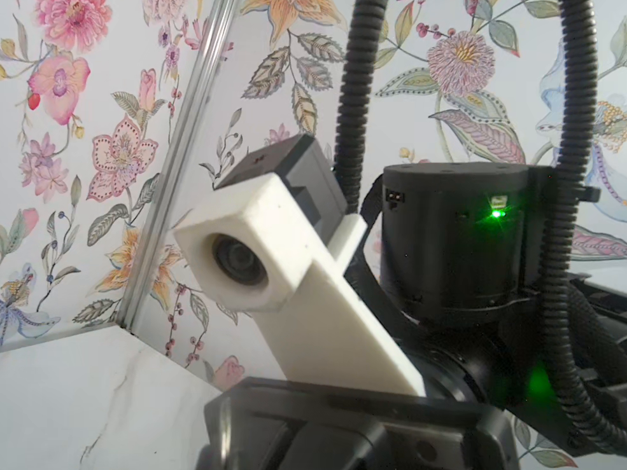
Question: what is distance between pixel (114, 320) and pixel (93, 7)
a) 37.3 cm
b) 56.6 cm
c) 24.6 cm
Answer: b)

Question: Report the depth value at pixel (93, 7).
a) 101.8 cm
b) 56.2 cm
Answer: b)

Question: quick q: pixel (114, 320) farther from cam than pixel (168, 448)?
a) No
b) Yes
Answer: b)

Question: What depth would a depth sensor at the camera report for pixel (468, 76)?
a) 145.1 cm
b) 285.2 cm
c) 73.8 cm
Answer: c)

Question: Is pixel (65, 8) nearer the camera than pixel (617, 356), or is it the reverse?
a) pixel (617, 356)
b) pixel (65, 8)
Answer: a)

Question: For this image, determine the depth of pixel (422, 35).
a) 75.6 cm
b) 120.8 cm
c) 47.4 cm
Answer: a)

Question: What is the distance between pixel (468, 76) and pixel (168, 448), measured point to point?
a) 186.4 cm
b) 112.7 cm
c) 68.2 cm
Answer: c)

